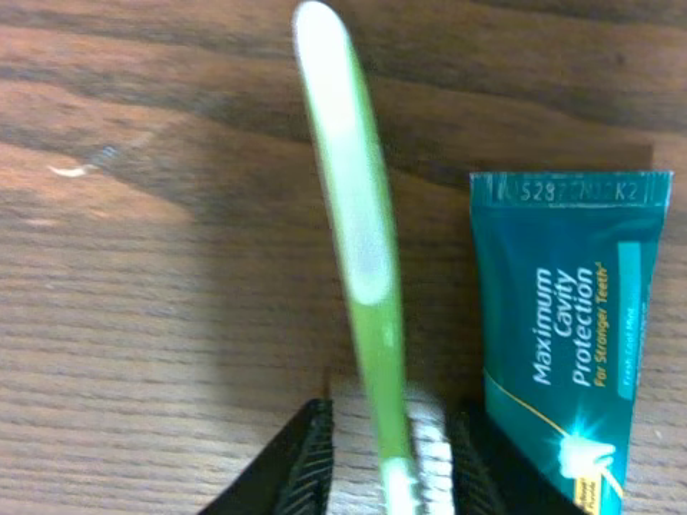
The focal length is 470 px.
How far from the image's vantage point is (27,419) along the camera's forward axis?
0.109 metres

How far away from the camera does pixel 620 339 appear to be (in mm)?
75

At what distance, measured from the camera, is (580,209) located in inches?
2.99

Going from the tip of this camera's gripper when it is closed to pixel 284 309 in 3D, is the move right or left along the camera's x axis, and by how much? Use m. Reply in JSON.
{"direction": "left", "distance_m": 0.019}

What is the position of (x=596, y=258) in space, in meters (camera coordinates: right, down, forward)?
(0.043, 0.000, 0.075)

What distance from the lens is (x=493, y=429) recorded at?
0.245 ft

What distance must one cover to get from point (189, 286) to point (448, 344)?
5.4cm

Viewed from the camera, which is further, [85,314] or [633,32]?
[85,314]

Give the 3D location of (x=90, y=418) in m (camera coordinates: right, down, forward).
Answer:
(-0.056, 0.036, 0.107)

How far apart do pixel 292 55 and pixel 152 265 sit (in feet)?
0.163

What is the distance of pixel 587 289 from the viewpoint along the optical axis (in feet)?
0.249

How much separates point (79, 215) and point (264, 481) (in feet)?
0.217

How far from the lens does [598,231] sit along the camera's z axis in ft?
0.247

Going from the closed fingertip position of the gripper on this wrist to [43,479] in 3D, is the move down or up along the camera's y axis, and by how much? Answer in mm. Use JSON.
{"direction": "down", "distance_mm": 18}

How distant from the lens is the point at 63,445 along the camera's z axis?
0.109m

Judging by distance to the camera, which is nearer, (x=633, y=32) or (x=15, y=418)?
(x=633, y=32)

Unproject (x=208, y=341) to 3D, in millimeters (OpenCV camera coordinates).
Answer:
(-28, 17, 99)

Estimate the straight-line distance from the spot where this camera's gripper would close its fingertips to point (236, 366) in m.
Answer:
0.031

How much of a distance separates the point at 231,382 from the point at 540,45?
89mm

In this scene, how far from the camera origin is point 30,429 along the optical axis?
109 millimetres

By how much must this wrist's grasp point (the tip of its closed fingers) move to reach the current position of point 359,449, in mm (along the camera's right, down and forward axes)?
(-3, 8, 5)

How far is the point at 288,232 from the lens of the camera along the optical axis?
92 millimetres

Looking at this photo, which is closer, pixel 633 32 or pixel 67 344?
pixel 633 32

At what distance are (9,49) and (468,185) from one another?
0.089 meters
